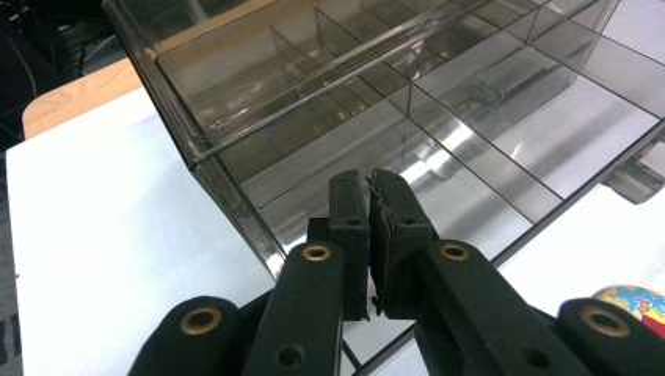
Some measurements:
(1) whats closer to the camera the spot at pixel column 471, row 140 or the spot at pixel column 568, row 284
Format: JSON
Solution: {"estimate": "spot at pixel column 568, row 284"}
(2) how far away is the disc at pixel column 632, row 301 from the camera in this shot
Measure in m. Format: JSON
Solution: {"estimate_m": 0.151}
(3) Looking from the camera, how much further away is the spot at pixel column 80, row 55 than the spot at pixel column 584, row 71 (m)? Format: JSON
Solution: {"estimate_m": 1.104}
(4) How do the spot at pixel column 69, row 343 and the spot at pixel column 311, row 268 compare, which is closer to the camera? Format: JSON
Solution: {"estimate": "spot at pixel column 311, row 268"}
